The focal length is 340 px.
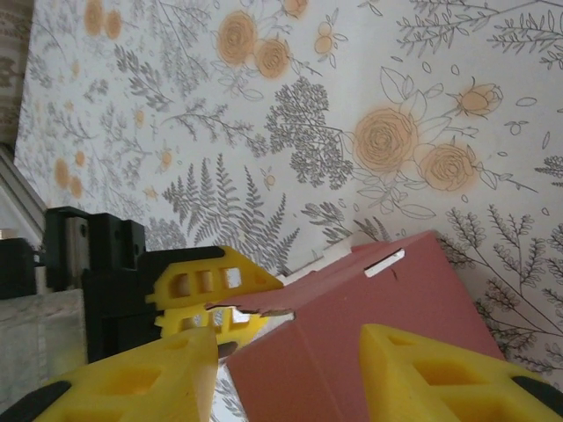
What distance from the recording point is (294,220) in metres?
0.259

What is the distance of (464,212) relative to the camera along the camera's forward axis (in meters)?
0.195

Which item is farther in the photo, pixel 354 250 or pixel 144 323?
pixel 354 250

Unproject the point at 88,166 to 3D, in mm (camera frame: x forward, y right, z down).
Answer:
(415, -239, -54)

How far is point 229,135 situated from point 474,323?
21.8cm

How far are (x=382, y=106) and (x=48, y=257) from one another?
194 mm

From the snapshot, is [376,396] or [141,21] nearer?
[376,396]

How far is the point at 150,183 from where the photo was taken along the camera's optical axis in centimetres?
35.1

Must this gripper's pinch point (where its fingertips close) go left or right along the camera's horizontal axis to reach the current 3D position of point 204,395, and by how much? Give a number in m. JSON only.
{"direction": "left", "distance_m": 0.020}

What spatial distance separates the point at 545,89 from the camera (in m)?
0.168

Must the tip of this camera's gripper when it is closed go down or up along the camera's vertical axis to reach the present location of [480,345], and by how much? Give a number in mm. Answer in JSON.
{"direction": "down", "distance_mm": 35}

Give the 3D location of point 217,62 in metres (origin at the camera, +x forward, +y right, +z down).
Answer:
(0.284, -0.055, -0.123)

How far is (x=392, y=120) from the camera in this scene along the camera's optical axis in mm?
211

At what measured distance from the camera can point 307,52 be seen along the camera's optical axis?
23.8 cm

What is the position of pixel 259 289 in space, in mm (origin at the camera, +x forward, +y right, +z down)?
(167, -12, 38)

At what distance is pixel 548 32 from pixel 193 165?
26.2 centimetres

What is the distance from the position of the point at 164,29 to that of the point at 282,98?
0.501 feet

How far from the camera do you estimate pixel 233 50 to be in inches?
10.76

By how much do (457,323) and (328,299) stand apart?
0.310ft

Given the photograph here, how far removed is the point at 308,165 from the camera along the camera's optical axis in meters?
0.247

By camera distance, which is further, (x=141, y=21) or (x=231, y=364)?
(x=141, y=21)

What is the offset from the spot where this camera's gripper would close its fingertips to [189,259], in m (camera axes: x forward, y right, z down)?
(0.064, -0.044, -0.013)

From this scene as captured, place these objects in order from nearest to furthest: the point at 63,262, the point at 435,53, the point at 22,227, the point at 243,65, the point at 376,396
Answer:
the point at 376,396 < the point at 63,262 < the point at 435,53 < the point at 243,65 < the point at 22,227

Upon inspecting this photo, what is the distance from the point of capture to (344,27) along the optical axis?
22.1cm

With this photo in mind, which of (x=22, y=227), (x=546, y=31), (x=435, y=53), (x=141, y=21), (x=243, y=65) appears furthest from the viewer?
(x=22, y=227)

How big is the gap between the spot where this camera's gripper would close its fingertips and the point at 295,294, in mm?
47

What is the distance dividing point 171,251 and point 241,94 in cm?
16.3
